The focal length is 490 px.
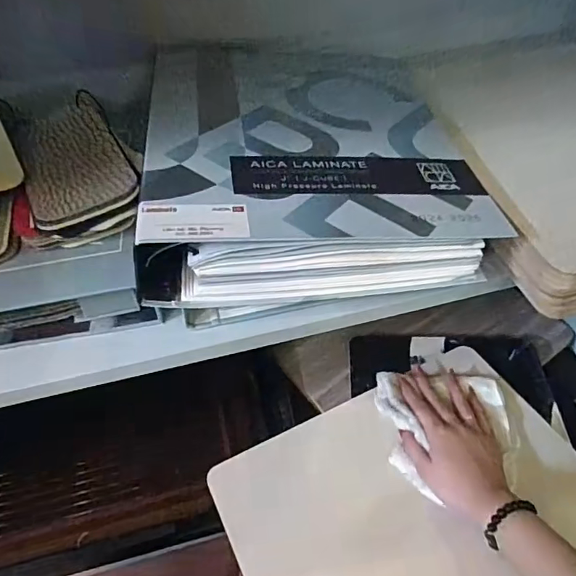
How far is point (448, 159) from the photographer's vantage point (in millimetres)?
404

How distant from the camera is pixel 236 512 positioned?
1.662 ft

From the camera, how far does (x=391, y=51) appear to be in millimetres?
756

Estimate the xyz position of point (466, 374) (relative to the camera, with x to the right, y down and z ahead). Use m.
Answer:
(0.218, 0.106, 0.597)

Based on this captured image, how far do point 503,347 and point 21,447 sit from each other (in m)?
0.630

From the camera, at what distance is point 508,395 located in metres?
0.577

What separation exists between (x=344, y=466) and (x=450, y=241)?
0.297 metres

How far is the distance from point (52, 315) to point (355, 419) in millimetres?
340

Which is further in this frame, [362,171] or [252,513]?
[252,513]

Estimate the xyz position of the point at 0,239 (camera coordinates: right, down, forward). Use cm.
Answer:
(-22.3, -3.8, 38.2)

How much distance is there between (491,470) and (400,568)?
127 mm

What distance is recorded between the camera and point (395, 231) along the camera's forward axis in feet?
1.099

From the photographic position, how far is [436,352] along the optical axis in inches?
26.07

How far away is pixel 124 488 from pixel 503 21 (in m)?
0.777

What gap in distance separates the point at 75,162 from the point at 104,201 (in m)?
0.066

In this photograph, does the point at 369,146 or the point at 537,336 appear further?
the point at 537,336

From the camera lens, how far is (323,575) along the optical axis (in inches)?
18.48

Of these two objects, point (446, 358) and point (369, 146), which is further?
point (446, 358)

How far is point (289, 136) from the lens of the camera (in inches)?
15.82

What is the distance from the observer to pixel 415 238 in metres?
0.333

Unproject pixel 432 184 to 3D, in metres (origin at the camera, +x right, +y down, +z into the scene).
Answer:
(0.111, -0.080, 0.374)

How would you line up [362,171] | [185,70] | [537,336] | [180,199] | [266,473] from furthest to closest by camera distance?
[537,336], [266,473], [185,70], [362,171], [180,199]

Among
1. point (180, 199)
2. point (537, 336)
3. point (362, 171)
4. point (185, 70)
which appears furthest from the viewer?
point (537, 336)
